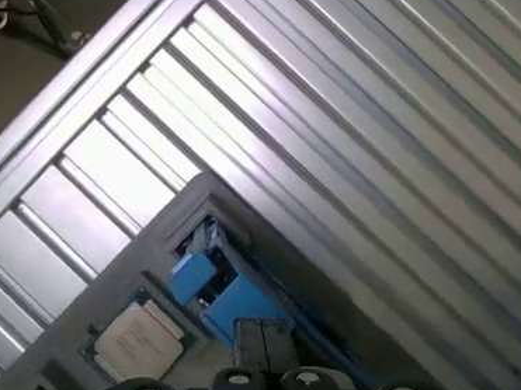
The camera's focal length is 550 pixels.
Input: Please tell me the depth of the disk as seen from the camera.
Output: Approximately 183 millimeters
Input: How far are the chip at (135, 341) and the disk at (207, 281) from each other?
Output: Approximately 162 millimeters
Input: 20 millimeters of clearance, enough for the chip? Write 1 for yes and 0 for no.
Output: 0
